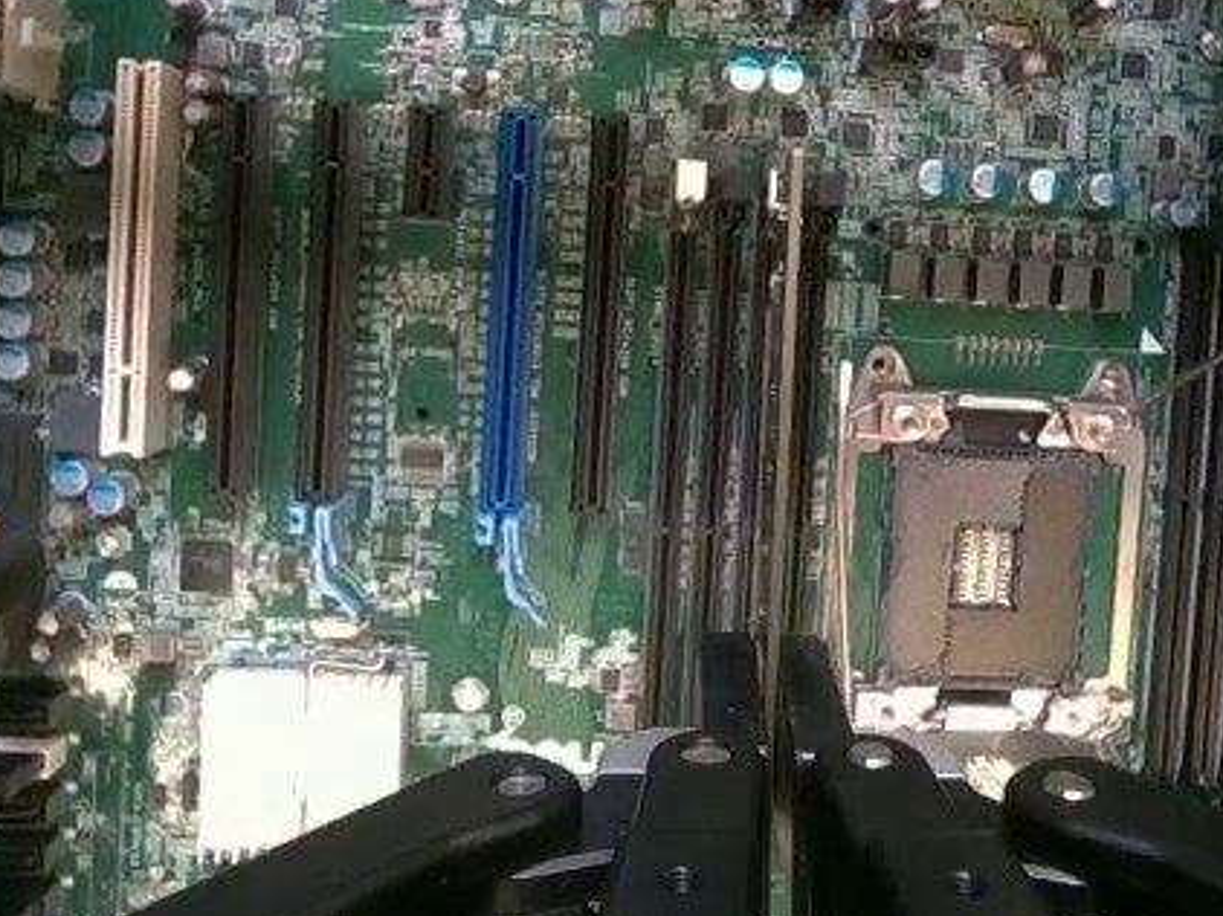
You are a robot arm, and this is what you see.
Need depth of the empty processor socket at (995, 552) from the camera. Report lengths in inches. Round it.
11
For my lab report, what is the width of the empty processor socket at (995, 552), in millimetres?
47
